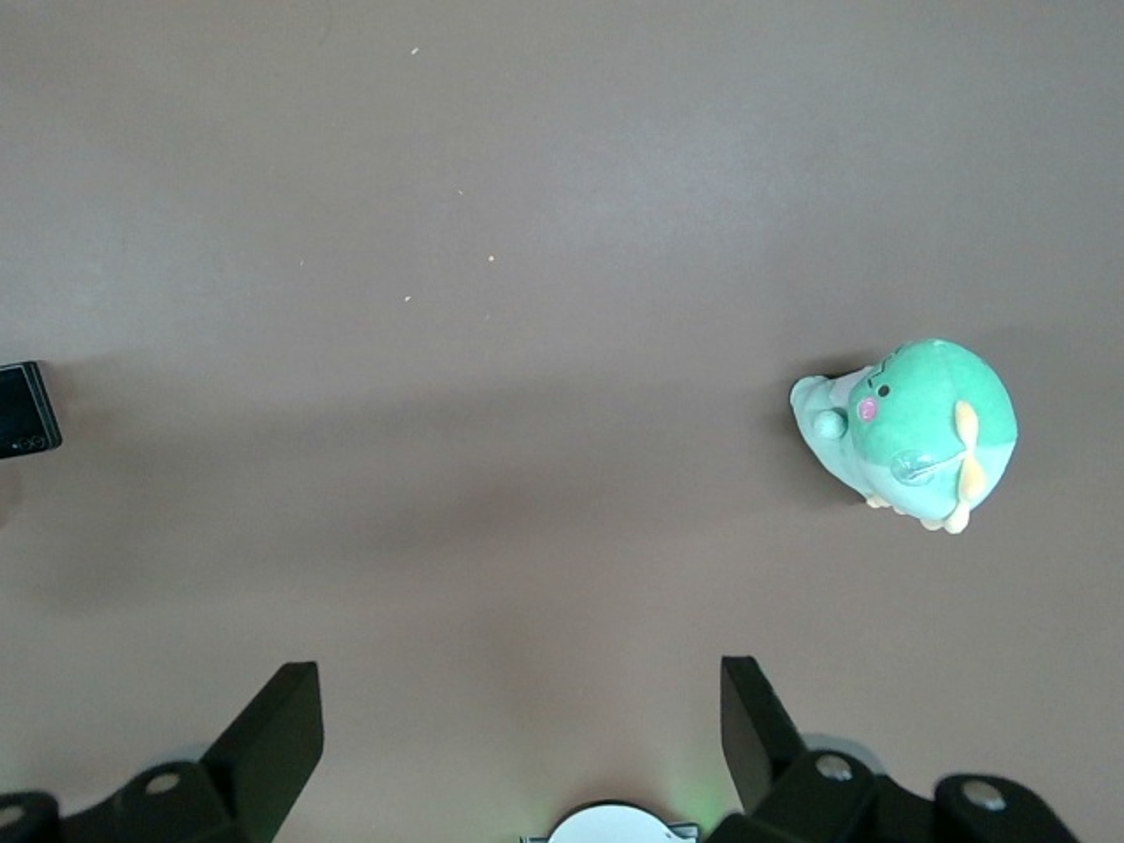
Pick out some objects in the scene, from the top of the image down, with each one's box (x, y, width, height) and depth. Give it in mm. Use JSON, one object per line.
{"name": "green plush toy", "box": [790, 339, 227, 195], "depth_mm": 440}
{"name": "black electronic device", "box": [0, 362, 61, 96], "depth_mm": 628}

